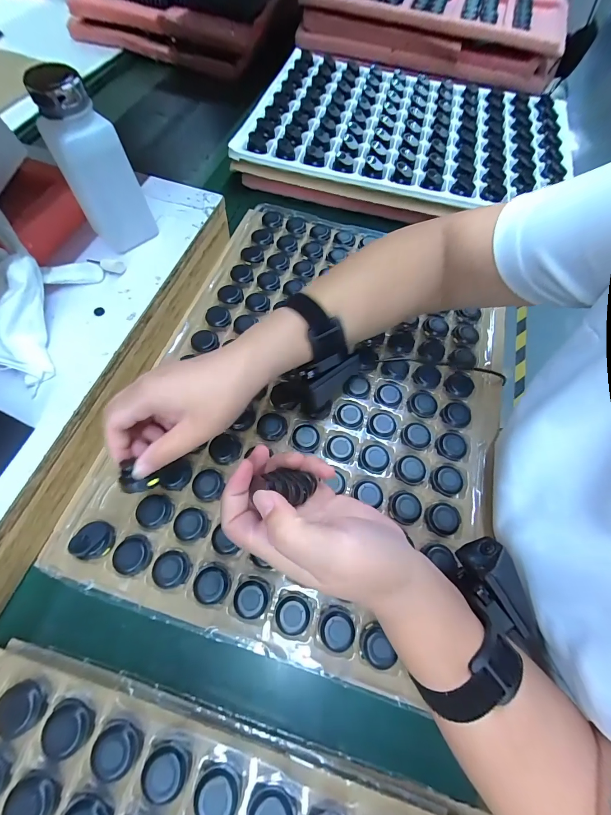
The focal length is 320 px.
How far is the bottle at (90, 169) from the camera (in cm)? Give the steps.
Edge pixels: (41, 62), (141, 244)
Real size: about 19.6 cm
Size in the image = sqrt((141 - 41)^2 + (244 - 62)^2) = 208 px
Distance = focal length * real size / size in the image = 320 * 19.6 / 208 = 30.2 cm
